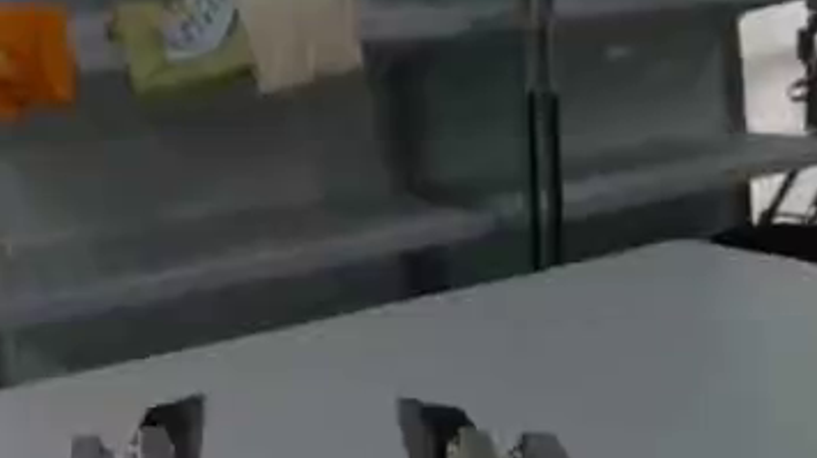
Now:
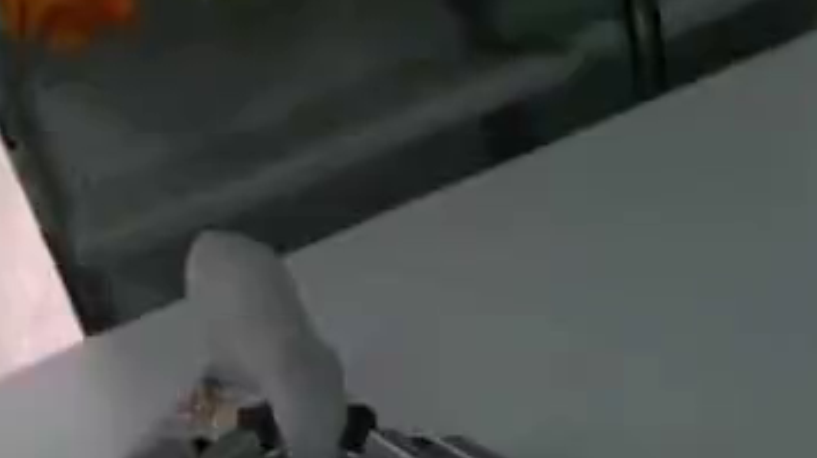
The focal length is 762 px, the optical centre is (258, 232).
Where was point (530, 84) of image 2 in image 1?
[436, 236]
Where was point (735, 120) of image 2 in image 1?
[557, 312]
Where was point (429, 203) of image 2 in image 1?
[271, 336]
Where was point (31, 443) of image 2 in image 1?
out of view
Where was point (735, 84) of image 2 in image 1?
[575, 277]
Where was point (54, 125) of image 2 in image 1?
out of view
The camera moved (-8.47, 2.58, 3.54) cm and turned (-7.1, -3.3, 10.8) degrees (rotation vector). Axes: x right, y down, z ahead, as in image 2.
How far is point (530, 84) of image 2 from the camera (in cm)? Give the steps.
Match in image 1: (436, 236)
Lens distortion: small
Corrected for the turn = (436, 236) rotated by (7.1, 3.3, -10.8) degrees = (473, 102)
Shift in x = 473 - 530 = -57 px
Pixels from centre = 473 - 258 = 215 px
Depth = (focal length × move right - pixels from centre × move ahead) / shift = (762 × (-8.47) - 215 × 3.54) / (-57) = (-6454.14 - 761.1) / (-57) = -7215.24 / (-57) = 126.6 cm
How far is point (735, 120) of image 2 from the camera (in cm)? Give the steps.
Match in image 1: (557, 312)
Lens distortion: small
Corrected for the turn = (557, 312) rotated by (7.1, 3.3, -10.8) degrees = (609, 156)
Shift in x = 609 - 735 = -126 px
Pixels from centre = 609 - 258 = 351 px
Depth = (focal length × move right - pixels from centre × move ahead) / shift = (762 × (-8.47) - 351 × 3.54) / (-126) = (-6454.14 - 1242.54) / (-126) = -7696.68 / (-126) = 61.1 cm
